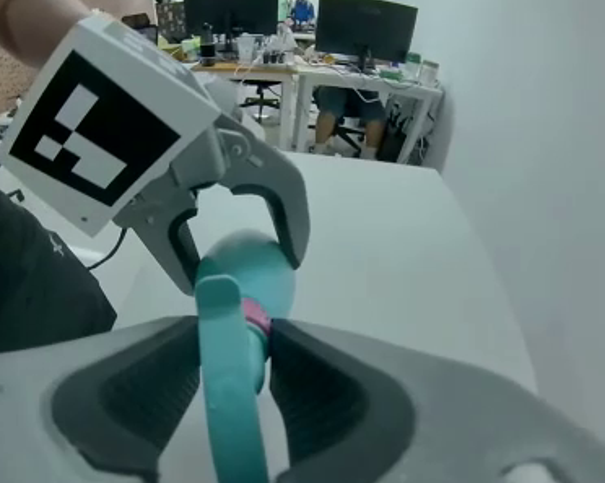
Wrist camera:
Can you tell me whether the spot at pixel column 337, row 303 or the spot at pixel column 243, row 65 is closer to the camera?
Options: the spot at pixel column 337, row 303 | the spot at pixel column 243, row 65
the spot at pixel column 337, row 303
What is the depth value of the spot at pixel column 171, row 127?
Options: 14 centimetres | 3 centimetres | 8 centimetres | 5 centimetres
8 centimetres
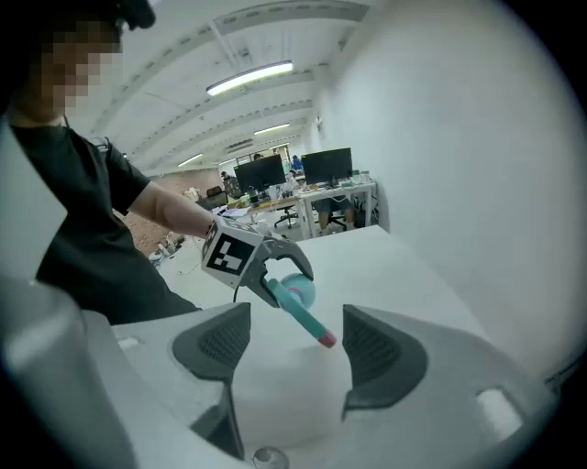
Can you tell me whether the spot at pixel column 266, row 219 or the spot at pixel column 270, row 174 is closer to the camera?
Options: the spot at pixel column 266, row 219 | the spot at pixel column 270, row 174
the spot at pixel column 270, row 174
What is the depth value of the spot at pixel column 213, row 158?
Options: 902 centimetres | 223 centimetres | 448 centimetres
448 centimetres
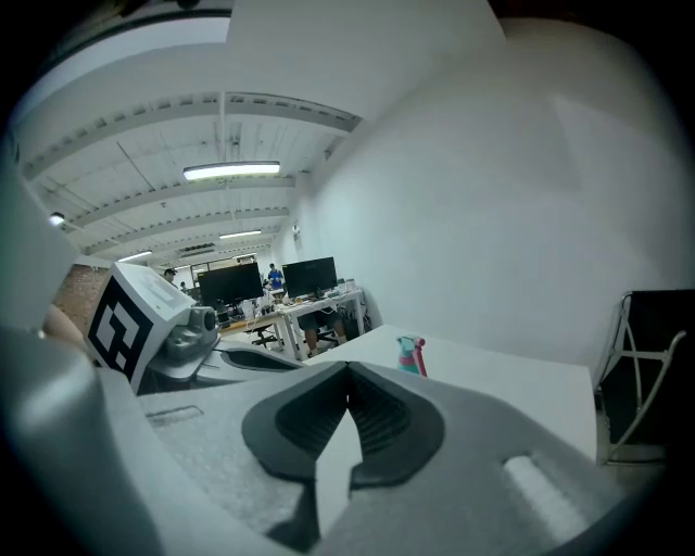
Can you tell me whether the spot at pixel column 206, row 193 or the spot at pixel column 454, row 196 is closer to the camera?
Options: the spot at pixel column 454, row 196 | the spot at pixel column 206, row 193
the spot at pixel column 454, row 196
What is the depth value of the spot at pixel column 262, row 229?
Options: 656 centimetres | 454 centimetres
454 centimetres
